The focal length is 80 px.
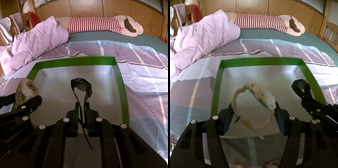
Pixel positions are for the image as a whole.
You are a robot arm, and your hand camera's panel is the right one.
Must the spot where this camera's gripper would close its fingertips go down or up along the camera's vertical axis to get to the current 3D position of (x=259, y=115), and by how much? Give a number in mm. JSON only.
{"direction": "down", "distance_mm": 51}

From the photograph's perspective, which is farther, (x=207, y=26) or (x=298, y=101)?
(x=207, y=26)

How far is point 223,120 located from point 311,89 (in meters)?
0.249

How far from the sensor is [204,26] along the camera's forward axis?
0.302 metres

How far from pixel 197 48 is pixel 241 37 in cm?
31.0

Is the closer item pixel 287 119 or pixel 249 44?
pixel 287 119

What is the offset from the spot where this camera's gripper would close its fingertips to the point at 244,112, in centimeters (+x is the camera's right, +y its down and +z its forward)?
(-2.4, 4.3, 6.9)

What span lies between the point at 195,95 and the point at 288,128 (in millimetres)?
284

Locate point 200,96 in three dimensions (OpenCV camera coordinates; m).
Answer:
(-0.179, 0.042, 0.220)

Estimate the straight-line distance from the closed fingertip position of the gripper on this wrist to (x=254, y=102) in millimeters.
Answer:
88

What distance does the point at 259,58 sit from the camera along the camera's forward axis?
0.751 feet

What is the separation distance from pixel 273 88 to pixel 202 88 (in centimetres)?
24.2

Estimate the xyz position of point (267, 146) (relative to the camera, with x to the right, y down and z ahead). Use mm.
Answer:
(32, 154, 148)

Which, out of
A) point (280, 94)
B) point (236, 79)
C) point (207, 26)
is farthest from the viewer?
point (207, 26)

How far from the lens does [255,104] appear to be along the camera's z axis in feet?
0.702

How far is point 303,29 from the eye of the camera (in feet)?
2.027

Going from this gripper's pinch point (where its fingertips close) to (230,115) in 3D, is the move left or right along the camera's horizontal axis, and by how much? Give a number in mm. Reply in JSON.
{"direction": "left", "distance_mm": 28}

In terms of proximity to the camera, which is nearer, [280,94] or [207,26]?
[280,94]

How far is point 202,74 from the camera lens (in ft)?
0.901

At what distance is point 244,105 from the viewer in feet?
0.695

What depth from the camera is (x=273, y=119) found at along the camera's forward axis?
0.189 metres

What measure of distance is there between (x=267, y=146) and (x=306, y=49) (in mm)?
593

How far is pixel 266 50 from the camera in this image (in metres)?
0.384

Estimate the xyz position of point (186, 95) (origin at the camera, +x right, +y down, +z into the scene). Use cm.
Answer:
(-25.0, 4.5, 21.5)

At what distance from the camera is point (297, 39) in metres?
0.554

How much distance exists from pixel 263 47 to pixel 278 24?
1.579 ft

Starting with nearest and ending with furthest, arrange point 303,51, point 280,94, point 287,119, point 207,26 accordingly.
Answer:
1. point 287,119
2. point 280,94
3. point 207,26
4. point 303,51
